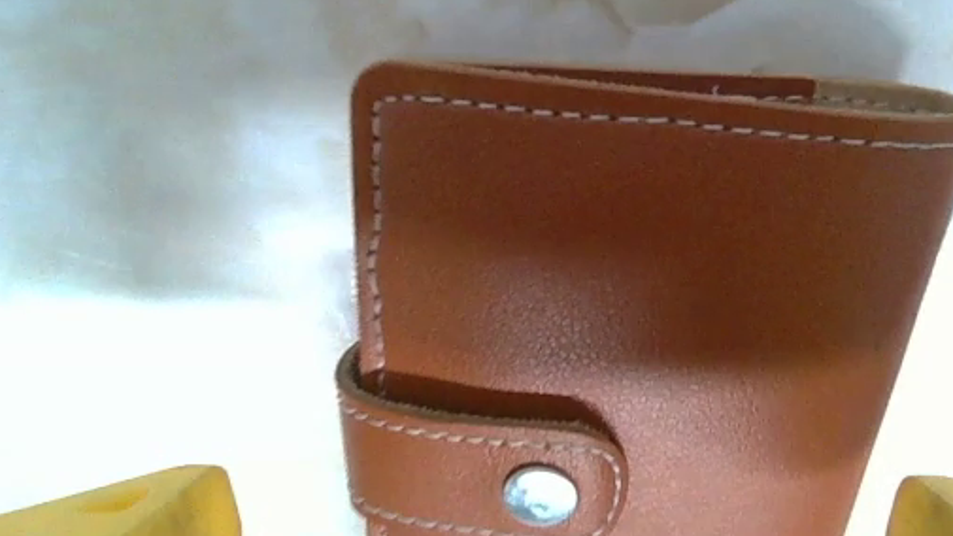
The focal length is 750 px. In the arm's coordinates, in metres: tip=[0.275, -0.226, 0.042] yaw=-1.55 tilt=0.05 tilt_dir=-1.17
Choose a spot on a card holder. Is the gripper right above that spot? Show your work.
Card holder: pixel (646, 346)
Where the gripper would land: (562, 487)
Offset right in the image ≈ 0.009 m
Offset up in the image ≈ 0.020 m
Image right, in the arm's axes = (cos(yaw), sin(yaw)) = (cos(-1.55), sin(-1.55)) = (0.021, -1.000)
Image up, in the arm's axes = (-sin(yaw), cos(yaw)) = (1.000, 0.021)
Move = offset right × image right + offset up × image up = 0.009 × (0.021, -1.000) + 0.020 × (1.000, 0.021) = (0.020, -0.009) m
Target = tip + move = (0.275, -0.226) + (0.020, -0.009) = (0.295, -0.235) m
Distance to move = √(0.020² + (-0.009)²) = 0.022 m
Lined up (within 0.02 m)? 0.022 ≥ 0.02, so no
